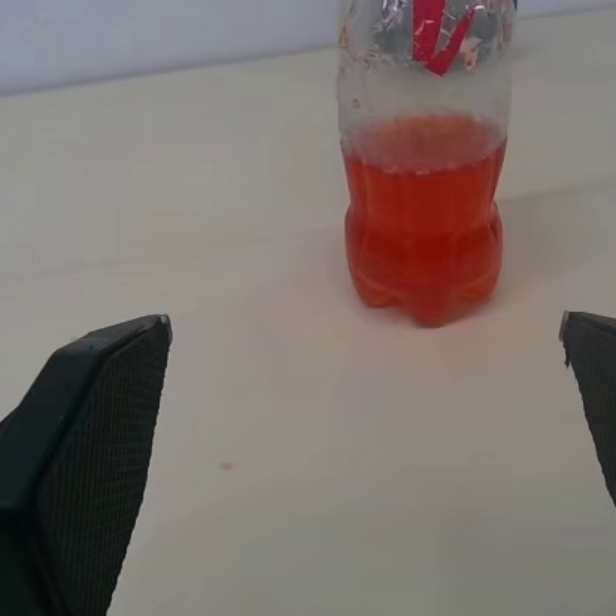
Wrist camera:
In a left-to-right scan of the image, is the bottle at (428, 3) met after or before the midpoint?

After

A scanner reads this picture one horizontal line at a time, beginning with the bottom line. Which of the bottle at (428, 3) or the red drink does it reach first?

The red drink

